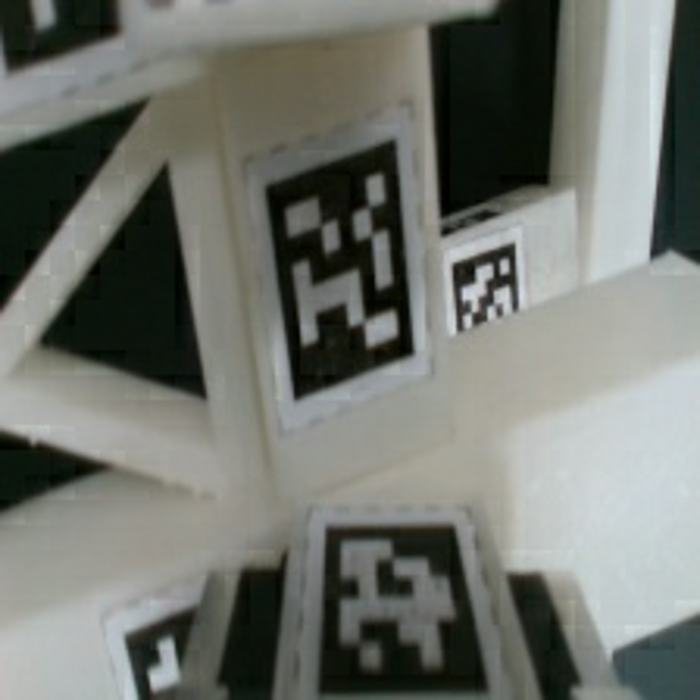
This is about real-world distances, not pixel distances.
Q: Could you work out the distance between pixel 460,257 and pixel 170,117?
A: It's about 8.9cm.
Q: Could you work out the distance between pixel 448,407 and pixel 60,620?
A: It's about 7.2cm.
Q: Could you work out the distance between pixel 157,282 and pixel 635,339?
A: It's about 14.0cm.
